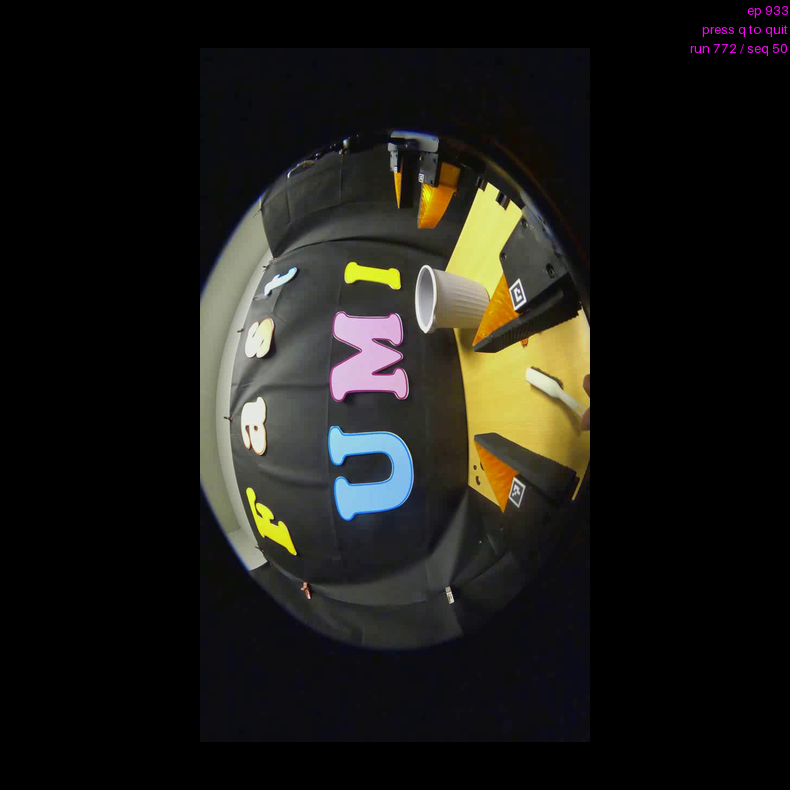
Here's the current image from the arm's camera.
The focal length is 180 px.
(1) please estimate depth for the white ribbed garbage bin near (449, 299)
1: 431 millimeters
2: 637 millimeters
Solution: 1
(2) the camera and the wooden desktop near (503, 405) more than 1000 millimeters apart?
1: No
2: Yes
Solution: 1
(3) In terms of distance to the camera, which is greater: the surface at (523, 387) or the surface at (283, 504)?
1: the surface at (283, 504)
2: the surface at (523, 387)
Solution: 1
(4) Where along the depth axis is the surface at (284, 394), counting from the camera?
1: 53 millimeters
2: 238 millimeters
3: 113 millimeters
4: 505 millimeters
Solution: 4
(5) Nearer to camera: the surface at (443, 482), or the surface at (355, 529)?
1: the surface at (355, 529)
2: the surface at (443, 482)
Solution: 1
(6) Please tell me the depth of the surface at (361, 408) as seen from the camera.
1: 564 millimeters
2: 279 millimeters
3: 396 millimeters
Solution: 1
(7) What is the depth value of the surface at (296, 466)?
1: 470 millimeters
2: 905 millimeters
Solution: 1
